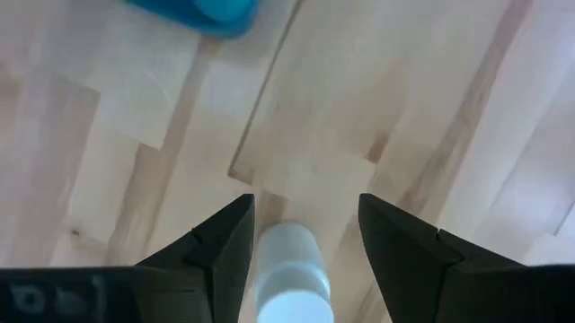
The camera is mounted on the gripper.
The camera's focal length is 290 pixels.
* **forward reach from the fingertips to the white pill bottle at (289, 269):** 0.7in
* **gripper centering move for the white pill bottle at (289, 269):** 0.3in to the left, 1.8in down
